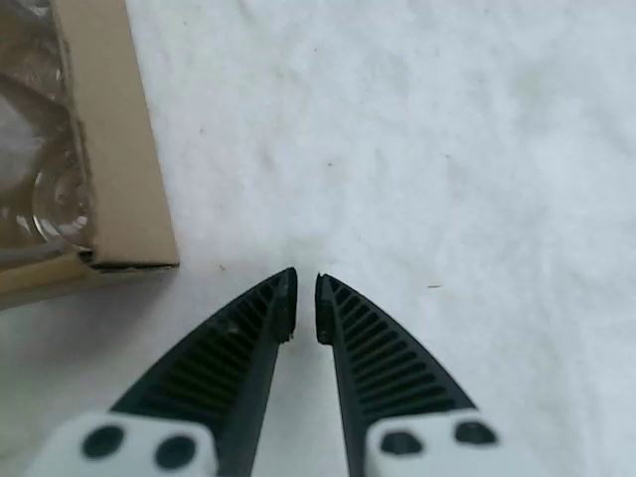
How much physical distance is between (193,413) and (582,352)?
0.450 feet

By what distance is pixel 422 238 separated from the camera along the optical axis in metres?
0.166

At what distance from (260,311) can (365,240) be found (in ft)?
0.192

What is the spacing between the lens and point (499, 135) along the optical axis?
0.167 metres

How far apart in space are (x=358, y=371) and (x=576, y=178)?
118 mm

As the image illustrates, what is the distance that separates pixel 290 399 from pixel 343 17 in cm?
14.7

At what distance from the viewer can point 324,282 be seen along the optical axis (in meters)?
0.132

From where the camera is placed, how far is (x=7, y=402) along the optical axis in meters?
0.167

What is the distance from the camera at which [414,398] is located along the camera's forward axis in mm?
91

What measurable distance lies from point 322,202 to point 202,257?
5.0 cm

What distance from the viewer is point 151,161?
0.164m

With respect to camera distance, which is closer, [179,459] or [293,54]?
[179,459]

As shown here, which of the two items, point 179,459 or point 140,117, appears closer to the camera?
point 179,459

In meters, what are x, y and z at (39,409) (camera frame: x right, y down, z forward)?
(-0.108, 0.064, 0.169)

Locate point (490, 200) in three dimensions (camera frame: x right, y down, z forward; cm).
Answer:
(6.1, -1.4, 16.7)

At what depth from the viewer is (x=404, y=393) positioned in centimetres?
9.2

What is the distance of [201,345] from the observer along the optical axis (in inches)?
4.06

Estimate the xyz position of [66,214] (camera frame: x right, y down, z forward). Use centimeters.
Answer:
(-9.6, -0.9, 16.5)

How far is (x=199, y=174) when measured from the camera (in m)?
0.171

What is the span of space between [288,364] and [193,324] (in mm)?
39
